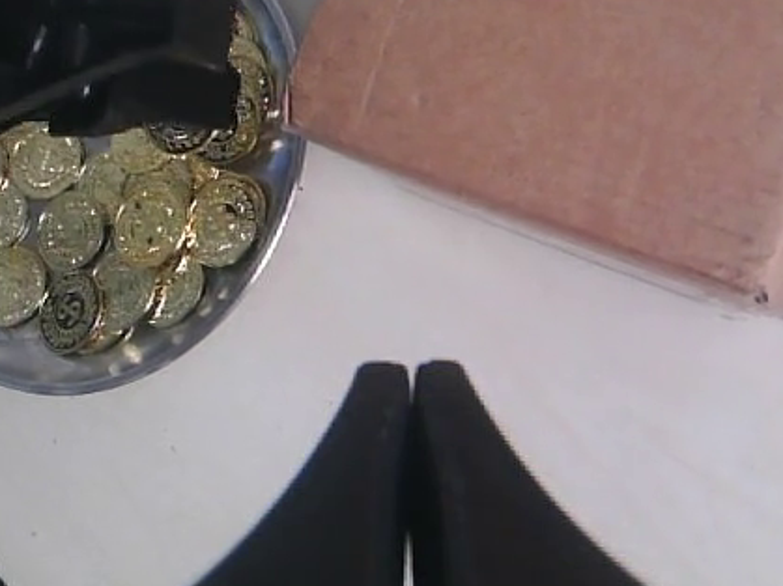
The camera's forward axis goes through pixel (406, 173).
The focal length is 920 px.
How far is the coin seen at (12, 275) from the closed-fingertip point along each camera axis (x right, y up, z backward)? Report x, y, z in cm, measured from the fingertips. (-17.1, -1.0, -27.9)
